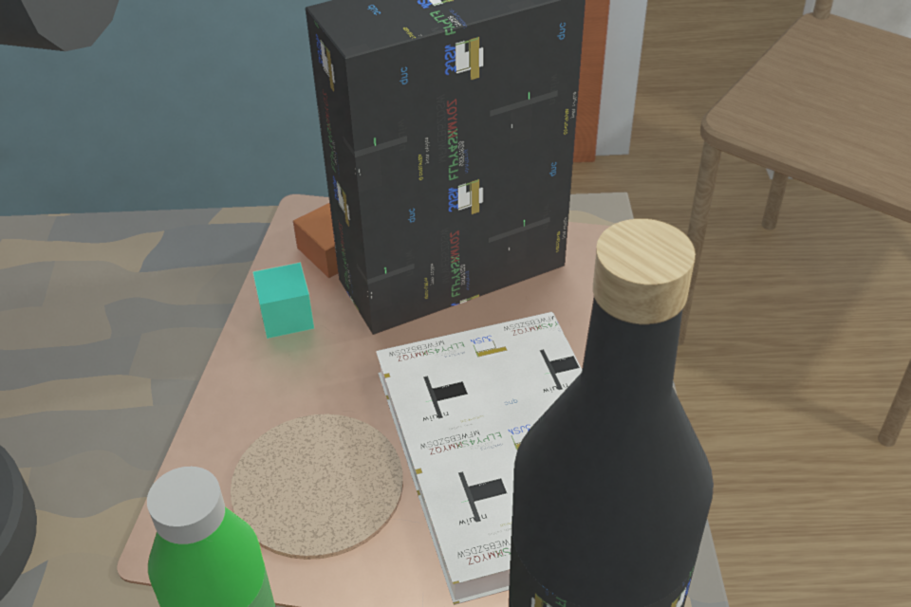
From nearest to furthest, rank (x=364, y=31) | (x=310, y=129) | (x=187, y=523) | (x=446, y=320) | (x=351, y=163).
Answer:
1. (x=187, y=523)
2. (x=364, y=31)
3. (x=351, y=163)
4. (x=446, y=320)
5. (x=310, y=129)

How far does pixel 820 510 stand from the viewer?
1.651 m

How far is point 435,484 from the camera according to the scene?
61.1 cm

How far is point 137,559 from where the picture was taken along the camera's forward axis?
1.984 feet

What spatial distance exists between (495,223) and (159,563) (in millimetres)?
332

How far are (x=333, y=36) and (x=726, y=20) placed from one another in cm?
227.6

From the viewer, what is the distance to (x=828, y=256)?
6.746 feet

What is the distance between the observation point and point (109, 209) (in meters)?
1.239

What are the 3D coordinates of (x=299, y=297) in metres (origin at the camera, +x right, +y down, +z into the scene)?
(-0.102, -0.004, 0.706)

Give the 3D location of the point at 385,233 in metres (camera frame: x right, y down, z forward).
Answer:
(-0.043, -0.043, 0.669)

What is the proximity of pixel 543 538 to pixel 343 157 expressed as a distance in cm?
31.4

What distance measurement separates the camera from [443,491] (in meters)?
0.608

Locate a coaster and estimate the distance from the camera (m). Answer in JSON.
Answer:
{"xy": [317, 486], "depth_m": 0.633}

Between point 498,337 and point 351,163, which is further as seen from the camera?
point 498,337

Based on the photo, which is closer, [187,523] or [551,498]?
[551,498]

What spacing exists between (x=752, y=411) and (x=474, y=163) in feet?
4.113

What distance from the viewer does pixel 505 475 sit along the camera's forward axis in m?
0.615

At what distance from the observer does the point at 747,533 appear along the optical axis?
162.5cm
